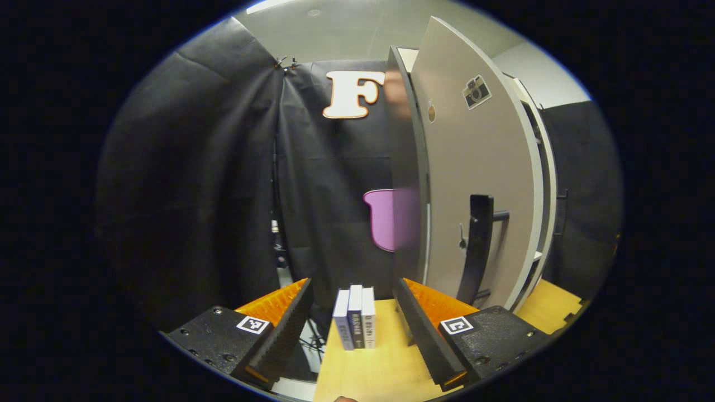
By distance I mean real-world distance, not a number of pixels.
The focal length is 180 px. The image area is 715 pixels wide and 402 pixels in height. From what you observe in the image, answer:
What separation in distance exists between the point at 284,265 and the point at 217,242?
0.34m

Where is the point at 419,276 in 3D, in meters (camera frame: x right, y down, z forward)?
(0.145, 0.188, 0.361)

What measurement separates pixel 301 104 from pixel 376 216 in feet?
2.07

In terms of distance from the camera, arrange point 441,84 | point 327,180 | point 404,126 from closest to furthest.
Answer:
1. point 441,84
2. point 404,126
3. point 327,180

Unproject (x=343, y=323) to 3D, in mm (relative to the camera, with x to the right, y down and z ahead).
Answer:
(-35, 374, 388)

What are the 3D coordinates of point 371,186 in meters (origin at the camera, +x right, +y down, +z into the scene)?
(0.061, -0.076, 0.690)

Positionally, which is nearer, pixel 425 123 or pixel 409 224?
pixel 425 123

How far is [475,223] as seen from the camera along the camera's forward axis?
12.7 centimetres

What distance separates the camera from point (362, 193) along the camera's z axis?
2.276 feet

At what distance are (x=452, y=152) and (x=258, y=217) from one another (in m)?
0.58

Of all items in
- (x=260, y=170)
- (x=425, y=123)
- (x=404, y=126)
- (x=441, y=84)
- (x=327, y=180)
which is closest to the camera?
(x=441, y=84)

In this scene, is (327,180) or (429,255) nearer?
(429,255)

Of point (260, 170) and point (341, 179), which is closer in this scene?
point (260, 170)

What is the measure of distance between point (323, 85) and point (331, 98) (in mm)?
98

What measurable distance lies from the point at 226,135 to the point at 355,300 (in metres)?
0.65

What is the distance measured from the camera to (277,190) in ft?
2.05

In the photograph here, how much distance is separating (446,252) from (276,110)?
0.77 m

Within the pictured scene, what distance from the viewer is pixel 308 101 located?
0.63m

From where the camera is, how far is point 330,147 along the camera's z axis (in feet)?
2.17

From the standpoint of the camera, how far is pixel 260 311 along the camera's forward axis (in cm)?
7.9

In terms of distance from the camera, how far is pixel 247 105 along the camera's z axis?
41.5 cm

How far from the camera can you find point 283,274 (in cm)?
66.5

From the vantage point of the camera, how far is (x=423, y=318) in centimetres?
7.8
